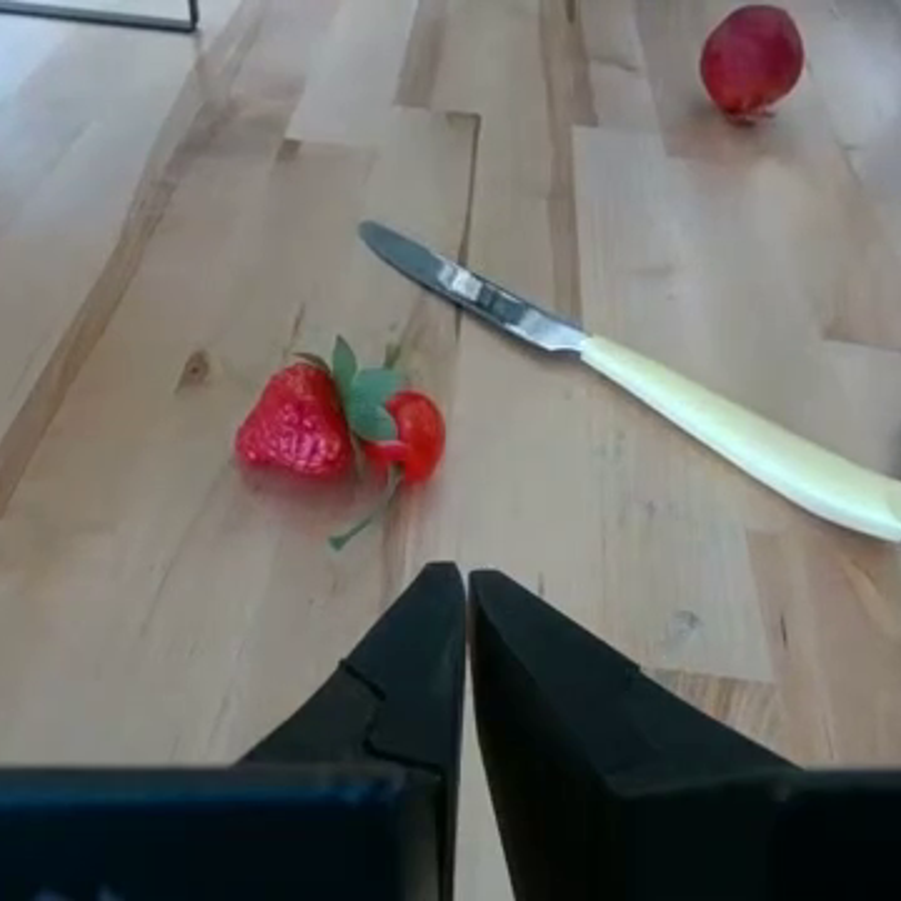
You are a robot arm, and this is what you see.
To reach the small red fruit at pixel [749, 66], the red strawberry at pixel [294, 436] would have to move horizontally in the image, toward the right.
The horizontal direction the red strawberry at pixel [294, 436] must move in the image to reach the knife at pixel [844, 491] is right.
Toward the knife at pixel [844, 491], the small red fruit at pixel [749, 66] must move in the image in this vertical direction: down.
the depth move for the red strawberry at pixel [294, 436] to reach the small red fruit at pixel [749, 66], relative to the camera, is farther
Judged by distance to the camera, the knife at pixel [844, 491] versus the small red fruit at pixel [749, 66] is closer.
